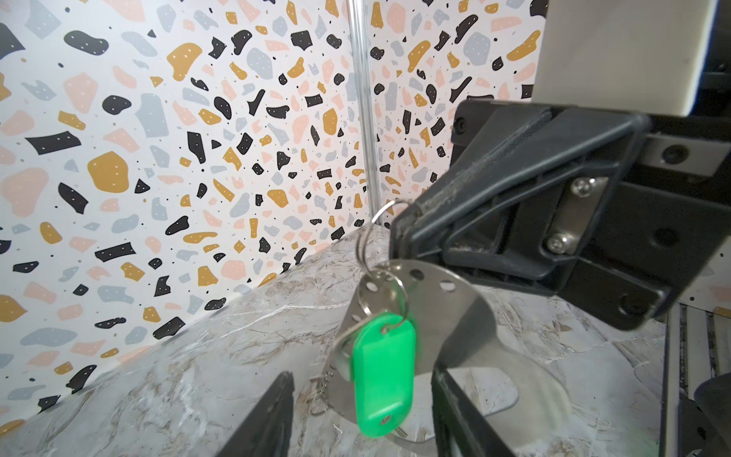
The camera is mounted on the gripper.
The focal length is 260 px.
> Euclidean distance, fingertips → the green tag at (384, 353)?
1.1 in
